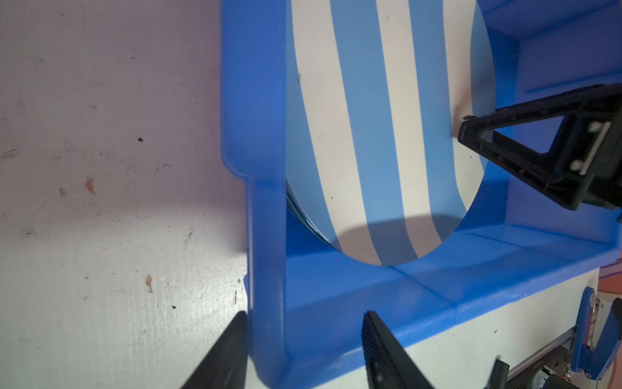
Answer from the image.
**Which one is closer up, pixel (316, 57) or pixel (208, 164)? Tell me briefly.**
Closer: pixel (316, 57)

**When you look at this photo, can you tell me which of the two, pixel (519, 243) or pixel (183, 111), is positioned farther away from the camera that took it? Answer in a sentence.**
Pixel (519, 243) is deeper.

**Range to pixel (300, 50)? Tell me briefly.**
Around 122 millimetres.

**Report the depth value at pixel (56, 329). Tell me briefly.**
Roughly 131 millimetres from the viewpoint.

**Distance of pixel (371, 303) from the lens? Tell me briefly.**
Maybe 126 millimetres.

